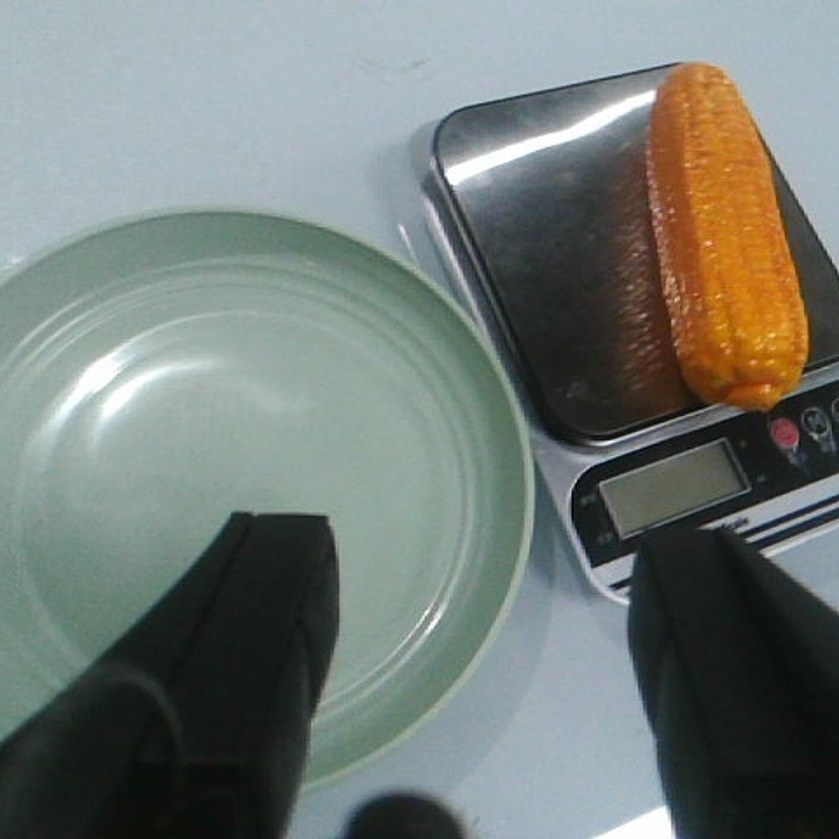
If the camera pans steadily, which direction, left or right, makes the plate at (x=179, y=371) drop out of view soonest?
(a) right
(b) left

a

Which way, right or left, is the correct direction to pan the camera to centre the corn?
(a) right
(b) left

a

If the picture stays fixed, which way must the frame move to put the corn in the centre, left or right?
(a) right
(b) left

a

